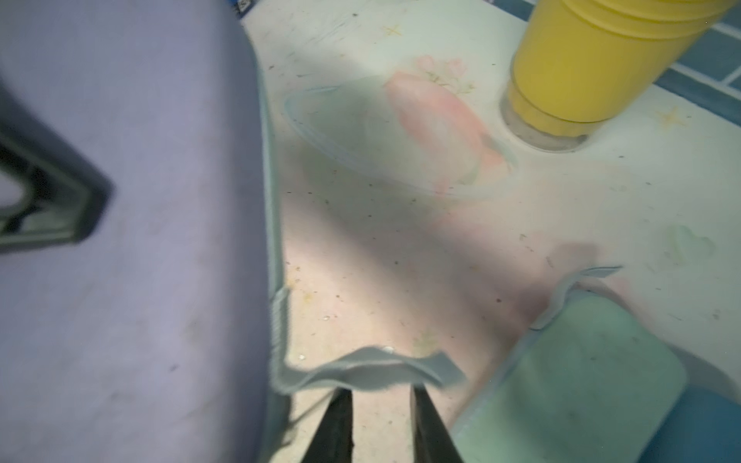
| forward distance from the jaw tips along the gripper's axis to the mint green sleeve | 5.5 cm |
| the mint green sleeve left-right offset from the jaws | 13.8 cm right |
